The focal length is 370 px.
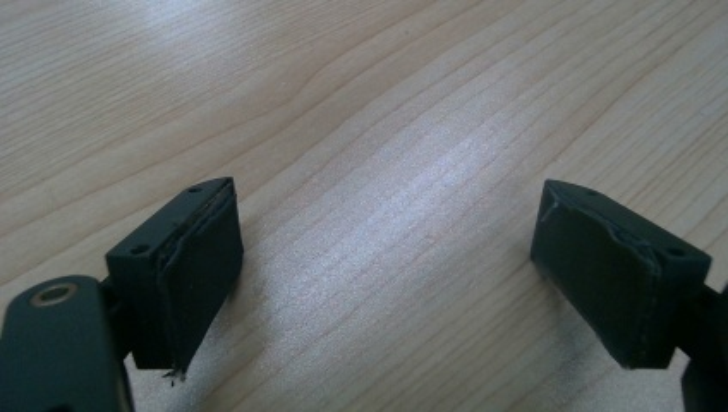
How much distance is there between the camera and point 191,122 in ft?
0.403

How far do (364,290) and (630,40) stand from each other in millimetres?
142

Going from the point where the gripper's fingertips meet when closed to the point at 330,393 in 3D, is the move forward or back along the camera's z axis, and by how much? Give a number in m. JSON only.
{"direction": "back", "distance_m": 0.019}

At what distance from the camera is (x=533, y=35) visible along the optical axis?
0.471 ft

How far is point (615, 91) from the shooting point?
0.133 metres

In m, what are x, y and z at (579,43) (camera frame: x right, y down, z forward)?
(0.083, -0.063, 0.142)

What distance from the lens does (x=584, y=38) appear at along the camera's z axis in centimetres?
14.3

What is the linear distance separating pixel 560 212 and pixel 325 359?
6.6 centimetres

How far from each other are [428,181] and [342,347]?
0.055 metres

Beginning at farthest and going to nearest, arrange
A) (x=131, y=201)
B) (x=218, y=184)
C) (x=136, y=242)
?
(x=131, y=201)
(x=218, y=184)
(x=136, y=242)

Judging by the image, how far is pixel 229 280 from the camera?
0.098 m

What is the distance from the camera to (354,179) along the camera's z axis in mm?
116

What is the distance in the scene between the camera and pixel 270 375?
94 mm

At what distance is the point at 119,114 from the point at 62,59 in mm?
35

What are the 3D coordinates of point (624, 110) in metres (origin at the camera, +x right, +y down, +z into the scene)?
(0.091, -0.034, 0.130)

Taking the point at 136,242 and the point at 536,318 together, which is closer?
the point at 136,242

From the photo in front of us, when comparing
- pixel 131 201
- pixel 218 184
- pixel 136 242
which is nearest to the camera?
pixel 136 242

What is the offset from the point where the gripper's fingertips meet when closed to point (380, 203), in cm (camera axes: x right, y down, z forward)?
(-0.5, -0.3, 0.2)

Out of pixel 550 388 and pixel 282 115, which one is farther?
pixel 282 115

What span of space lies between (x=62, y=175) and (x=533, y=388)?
14.8 cm

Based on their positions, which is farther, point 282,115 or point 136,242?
point 282,115

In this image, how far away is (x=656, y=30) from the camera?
146mm

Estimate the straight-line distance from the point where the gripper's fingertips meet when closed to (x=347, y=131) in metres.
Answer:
0.033

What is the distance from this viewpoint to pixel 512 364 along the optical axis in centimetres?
9.6

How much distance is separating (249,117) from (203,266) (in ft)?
0.213

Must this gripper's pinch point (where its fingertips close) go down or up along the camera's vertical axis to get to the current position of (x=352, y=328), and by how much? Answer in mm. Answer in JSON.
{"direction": "down", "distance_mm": 31}

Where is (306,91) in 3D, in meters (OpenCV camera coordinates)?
(-0.020, -0.040, 0.129)
